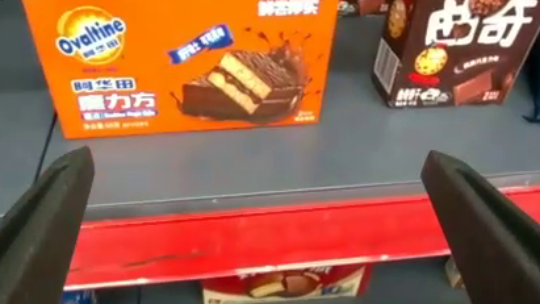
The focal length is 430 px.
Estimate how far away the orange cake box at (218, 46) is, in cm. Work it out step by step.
True span ≈ 16.5 cm
Edge pixels: (37, 52), (330, 43)
Span in the image = sqrt((330 - 37)^2 + (52 - 43)^2) = 293 px
Depth = focal length * true span / span in the image = 430 * 16.5 / 293 = 24.2 cm
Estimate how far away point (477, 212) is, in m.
0.096
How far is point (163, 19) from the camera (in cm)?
22.9
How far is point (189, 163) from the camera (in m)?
0.261
